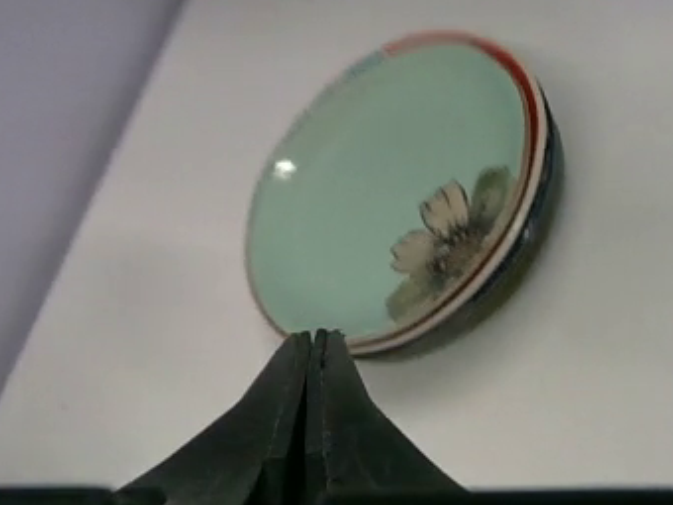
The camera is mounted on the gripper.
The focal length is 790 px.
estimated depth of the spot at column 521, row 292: 44.5 cm
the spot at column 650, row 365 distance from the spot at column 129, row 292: 42.6 cm
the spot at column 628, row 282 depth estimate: 41.1 cm
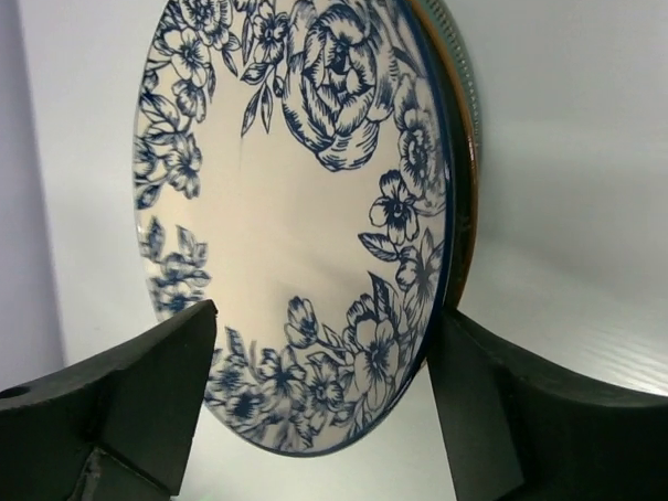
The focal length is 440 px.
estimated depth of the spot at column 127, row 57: 32.1 cm
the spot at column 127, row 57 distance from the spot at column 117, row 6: 3.8 cm
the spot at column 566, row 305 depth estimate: 16.8 cm
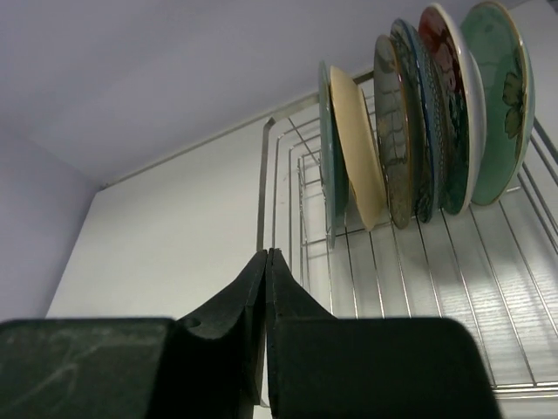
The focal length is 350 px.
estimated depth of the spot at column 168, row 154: 93.3 cm
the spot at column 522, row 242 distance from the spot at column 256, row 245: 32.9 cm
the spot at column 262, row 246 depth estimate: 53.4 cm
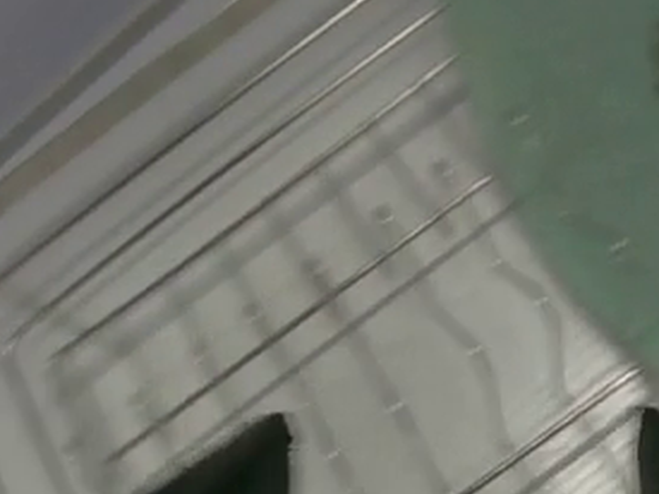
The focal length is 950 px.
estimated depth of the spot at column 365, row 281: 45.2 cm
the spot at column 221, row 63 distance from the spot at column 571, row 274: 25.0 cm
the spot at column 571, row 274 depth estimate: 39.0 cm
